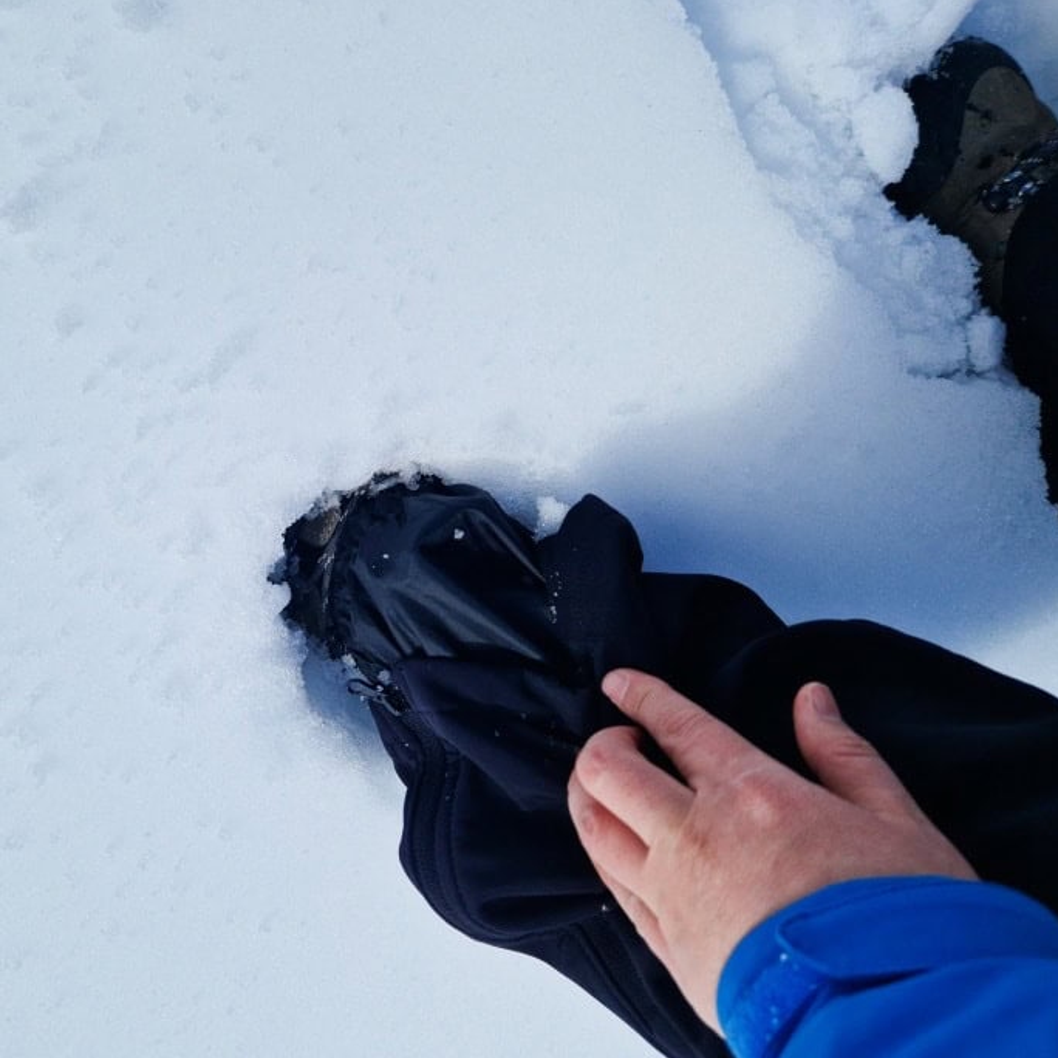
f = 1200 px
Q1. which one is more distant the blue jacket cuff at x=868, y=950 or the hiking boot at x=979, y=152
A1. the hiking boot

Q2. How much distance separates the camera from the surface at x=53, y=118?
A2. about 65.8 cm

